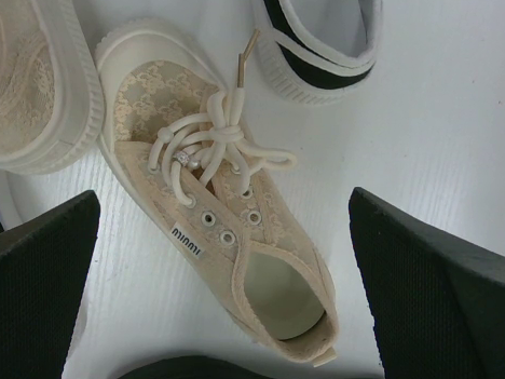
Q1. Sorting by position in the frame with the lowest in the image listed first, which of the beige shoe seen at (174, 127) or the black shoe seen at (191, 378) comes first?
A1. the black shoe

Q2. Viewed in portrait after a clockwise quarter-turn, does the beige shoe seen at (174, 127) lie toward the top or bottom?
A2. top

